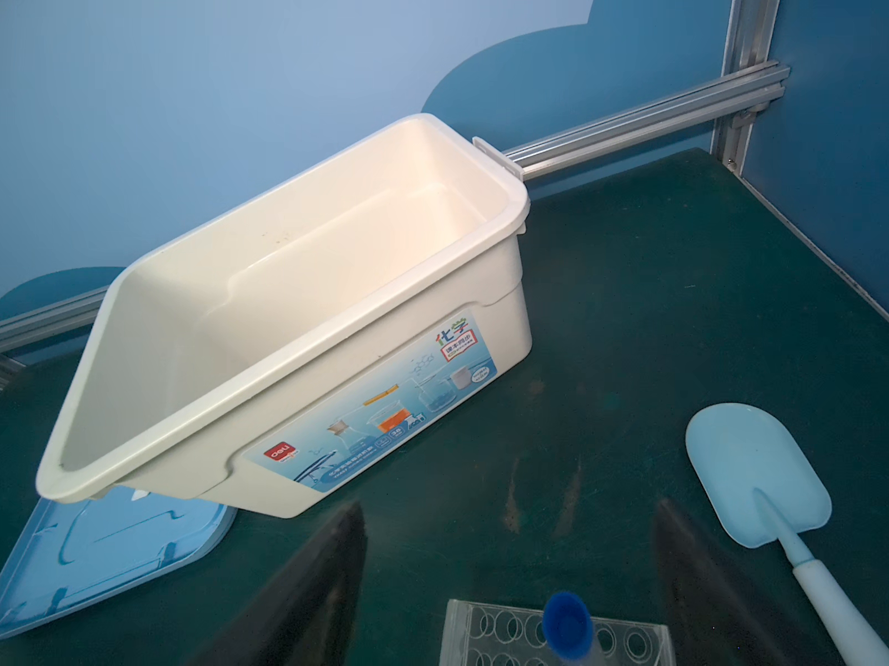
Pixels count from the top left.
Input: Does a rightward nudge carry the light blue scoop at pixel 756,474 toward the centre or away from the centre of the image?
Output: away from the centre
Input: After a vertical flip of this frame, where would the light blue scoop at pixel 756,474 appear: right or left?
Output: right
